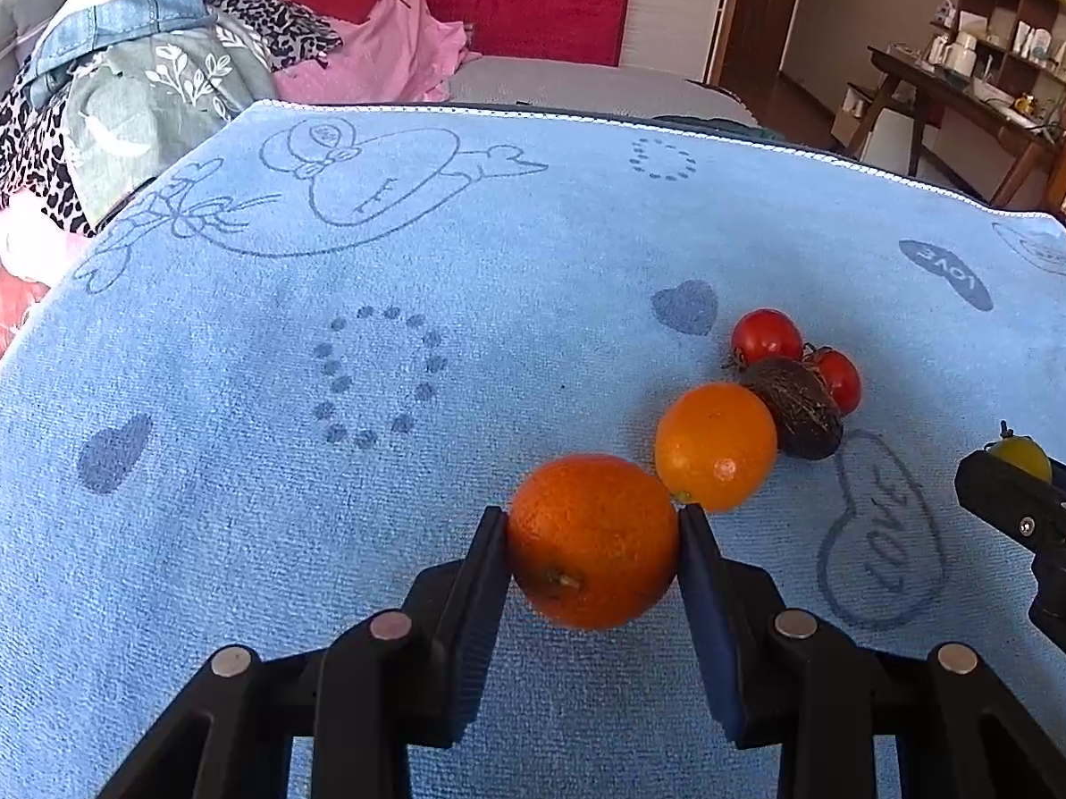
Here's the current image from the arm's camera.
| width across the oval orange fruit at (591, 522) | 3 centimetres |
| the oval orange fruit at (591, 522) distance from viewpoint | 10 centimetres |
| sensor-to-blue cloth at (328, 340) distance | 19 centimetres |
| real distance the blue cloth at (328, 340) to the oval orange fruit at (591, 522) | 14 centimetres |
